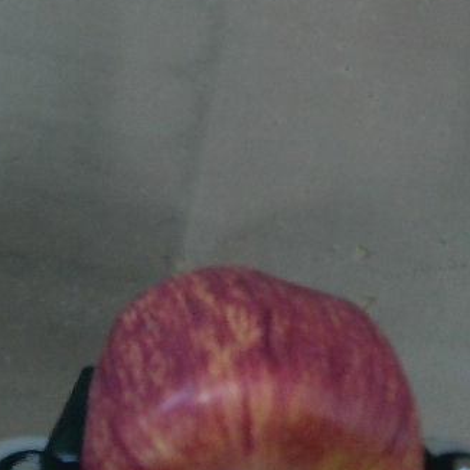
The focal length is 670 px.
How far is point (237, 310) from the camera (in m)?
0.114
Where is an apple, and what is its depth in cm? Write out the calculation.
Position in the image: (253, 408)
Edge pixels: (88, 399), (413, 399)
Size in pixels = 413 - 88 = 325 px
Physical size ≈ 5.5 cm
Distance = focal length * physical size / size in pixels = 670 * 5.5 / 325 = 11.3 cm
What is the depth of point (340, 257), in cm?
18.8
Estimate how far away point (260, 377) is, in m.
0.105
